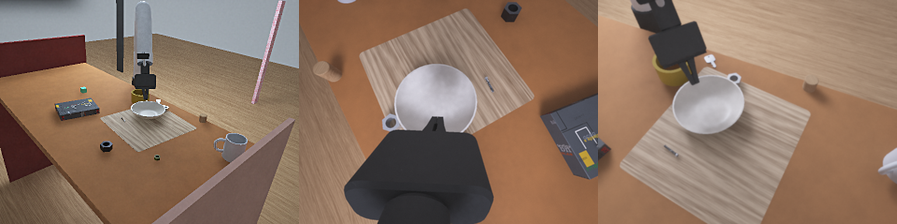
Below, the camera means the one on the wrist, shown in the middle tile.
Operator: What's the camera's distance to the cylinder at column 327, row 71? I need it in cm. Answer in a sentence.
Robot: Along the camera's viewing axis, the cylinder at column 327, row 71 is 23.2 centimetres out.
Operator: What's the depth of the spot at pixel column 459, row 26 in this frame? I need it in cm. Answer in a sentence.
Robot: From where the picture was taken, the spot at pixel column 459, row 26 is about 29.4 centimetres away.
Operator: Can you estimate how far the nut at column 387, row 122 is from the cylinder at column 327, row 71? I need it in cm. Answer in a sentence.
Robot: Measured in 3D, the distance from the cylinder at column 327, row 71 to the nut at column 387, row 122 is 16.2 centimetres.
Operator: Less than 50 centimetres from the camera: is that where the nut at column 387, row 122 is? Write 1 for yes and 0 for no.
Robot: 1
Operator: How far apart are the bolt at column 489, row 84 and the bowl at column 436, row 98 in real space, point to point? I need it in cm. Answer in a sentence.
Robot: Going straight from the bolt at column 489, row 84 to the bowl at column 436, row 98 covers 12.1 centimetres.
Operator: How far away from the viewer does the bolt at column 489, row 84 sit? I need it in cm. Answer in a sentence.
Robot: From the lens, the bolt at column 489, row 84 is about 25.1 centimetres away.
